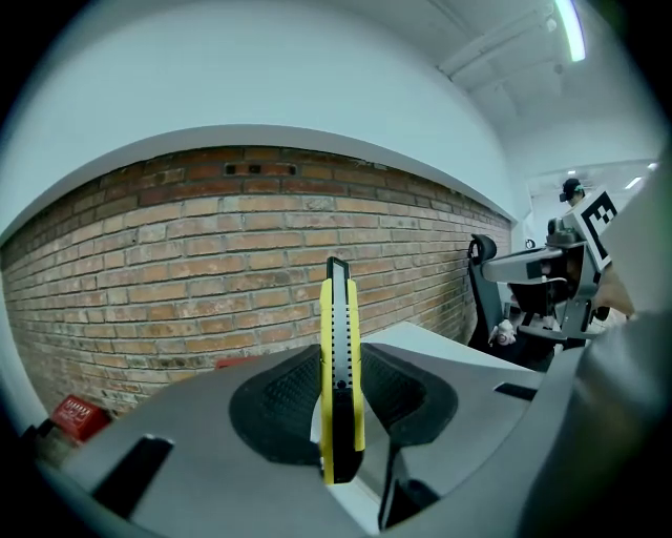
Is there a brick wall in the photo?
Yes, there is.
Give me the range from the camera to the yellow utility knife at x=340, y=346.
98 millimeters
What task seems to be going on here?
The gripper seems to be picking up or moving a yellow and black utility knife.
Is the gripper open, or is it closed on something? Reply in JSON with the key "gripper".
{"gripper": "closed on something"}
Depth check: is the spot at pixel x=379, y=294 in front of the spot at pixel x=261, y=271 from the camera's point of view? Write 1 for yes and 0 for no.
0
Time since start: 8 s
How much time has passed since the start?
8 seconds
